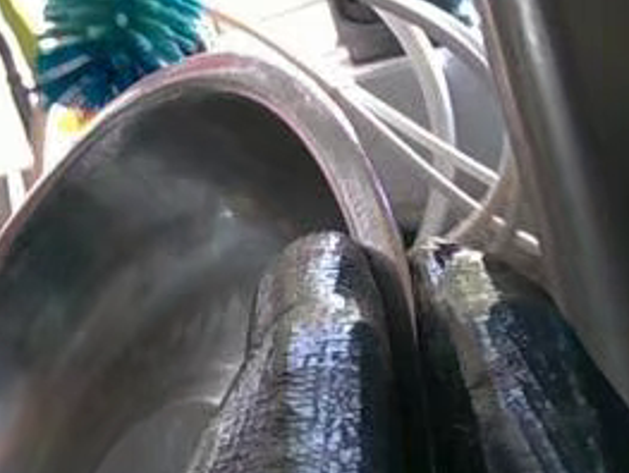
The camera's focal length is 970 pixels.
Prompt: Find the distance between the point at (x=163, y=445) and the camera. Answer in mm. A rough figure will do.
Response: Roughly 199 millimetres.

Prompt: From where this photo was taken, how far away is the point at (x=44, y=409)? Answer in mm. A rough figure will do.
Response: The camera is 226 millimetres from the point at (x=44, y=409).

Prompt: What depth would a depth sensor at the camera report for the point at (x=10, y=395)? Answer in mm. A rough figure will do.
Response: I'd estimate 229 millimetres.

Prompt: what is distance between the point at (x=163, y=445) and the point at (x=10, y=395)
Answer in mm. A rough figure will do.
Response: I'd say 52 millimetres.

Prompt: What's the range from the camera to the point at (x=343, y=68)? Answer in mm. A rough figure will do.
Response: Somewhere near 518 millimetres.

